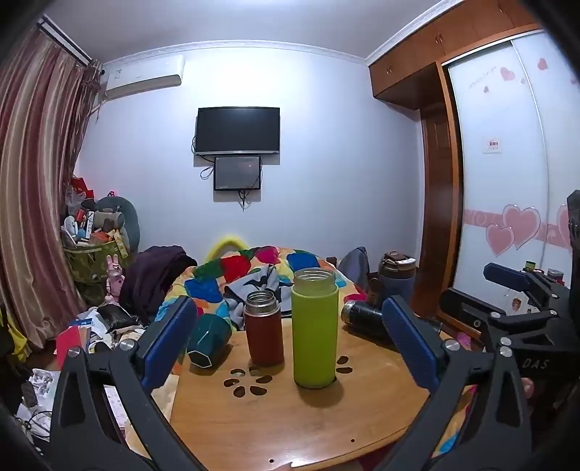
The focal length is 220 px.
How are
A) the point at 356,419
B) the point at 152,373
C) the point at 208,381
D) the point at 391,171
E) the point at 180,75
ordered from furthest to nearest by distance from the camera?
the point at 391,171, the point at 180,75, the point at 208,381, the point at 356,419, the point at 152,373

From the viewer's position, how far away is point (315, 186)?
6.751 feet

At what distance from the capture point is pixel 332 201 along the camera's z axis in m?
2.123

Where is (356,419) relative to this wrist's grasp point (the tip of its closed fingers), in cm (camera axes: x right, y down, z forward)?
(8.7, 20.8, 7.6)

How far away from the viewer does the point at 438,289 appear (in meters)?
2.046

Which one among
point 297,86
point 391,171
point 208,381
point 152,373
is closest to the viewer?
point 152,373

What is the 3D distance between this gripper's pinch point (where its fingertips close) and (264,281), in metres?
0.768

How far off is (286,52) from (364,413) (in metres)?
2.627

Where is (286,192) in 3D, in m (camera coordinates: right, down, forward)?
(-0.033, -0.380, 2.007)

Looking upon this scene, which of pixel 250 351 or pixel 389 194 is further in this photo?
pixel 389 194

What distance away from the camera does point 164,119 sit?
1.611 metres

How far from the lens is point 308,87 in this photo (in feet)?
6.137

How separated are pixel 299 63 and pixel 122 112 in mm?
1856

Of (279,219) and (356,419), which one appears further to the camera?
(279,219)

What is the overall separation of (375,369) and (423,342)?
0.309 m

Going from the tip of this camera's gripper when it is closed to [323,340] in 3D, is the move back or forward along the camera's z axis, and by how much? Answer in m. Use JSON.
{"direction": "forward", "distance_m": 0.132}

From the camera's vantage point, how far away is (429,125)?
2031mm

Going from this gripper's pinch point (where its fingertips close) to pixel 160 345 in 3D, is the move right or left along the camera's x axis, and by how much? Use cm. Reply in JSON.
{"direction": "left", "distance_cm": 5.2}

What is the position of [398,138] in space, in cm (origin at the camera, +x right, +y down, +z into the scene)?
(126.1, -111.5, 219.6)

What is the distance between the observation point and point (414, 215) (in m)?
2.402

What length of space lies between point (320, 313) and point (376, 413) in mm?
172

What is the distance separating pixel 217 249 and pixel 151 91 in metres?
1.732

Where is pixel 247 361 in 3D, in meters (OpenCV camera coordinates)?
(-0.076, 0.227, 0.349)

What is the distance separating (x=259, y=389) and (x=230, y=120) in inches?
76.83

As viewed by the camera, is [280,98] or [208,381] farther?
[280,98]

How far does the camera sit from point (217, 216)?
1898 mm

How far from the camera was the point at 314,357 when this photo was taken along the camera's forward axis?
26.6 cm
